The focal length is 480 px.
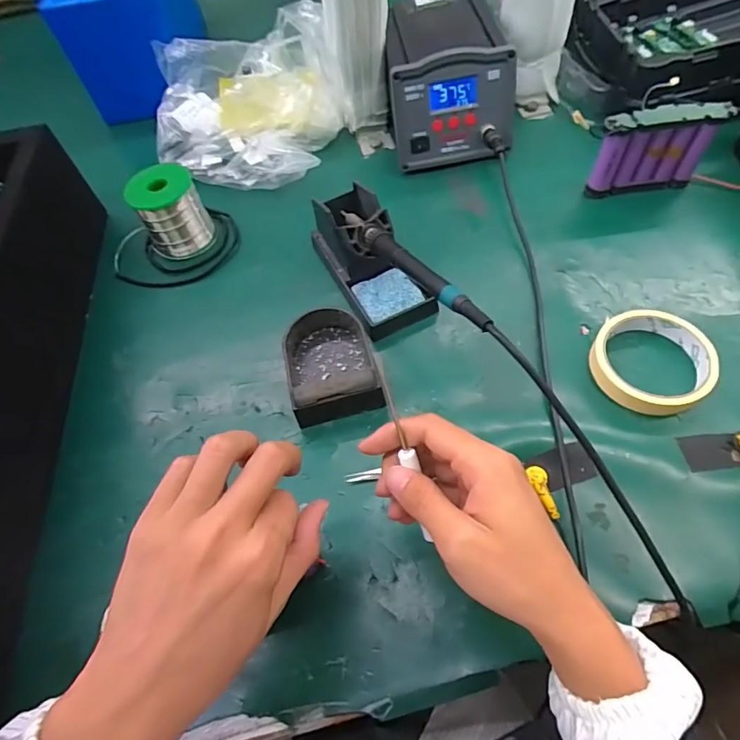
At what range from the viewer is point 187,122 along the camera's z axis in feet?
1.942

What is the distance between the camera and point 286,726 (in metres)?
0.298

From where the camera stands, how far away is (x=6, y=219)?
412mm

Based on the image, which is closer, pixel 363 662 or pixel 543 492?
pixel 363 662

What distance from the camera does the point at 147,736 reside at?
194 millimetres

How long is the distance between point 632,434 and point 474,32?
44.0 cm

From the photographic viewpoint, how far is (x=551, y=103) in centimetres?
60.9

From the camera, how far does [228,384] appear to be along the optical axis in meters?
0.439

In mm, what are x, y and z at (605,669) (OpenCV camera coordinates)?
(110, 140, 220)

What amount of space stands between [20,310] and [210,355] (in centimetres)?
15.5

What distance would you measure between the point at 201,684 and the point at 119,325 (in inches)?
15.22

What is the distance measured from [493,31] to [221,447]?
529 millimetres

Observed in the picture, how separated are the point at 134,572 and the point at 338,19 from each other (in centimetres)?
54.1

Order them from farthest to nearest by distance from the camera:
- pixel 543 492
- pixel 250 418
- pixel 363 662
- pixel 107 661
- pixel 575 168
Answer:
pixel 575 168 → pixel 250 418 → pixel 543 492 → pixel 363 662 → pixel 107 661

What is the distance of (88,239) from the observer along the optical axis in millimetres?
524

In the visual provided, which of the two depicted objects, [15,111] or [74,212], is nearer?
[74,212]

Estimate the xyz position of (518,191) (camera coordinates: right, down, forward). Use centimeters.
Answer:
(16.6, -19.8, 54.6)

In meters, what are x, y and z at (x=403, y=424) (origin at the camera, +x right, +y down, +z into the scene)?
(0.019, 0.031, 0.268)

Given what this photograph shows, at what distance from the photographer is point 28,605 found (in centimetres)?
35.8

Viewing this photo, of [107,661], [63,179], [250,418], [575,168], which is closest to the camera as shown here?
[107,661]

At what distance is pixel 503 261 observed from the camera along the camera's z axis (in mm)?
482

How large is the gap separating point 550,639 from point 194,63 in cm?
72.3
